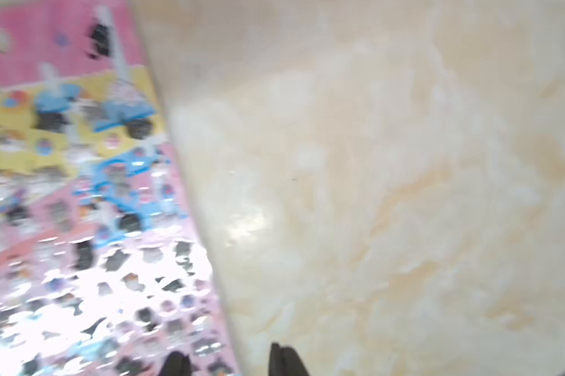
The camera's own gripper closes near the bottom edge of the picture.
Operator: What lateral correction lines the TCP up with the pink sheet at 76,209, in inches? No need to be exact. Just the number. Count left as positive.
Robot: 3
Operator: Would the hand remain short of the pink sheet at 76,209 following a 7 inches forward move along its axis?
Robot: no
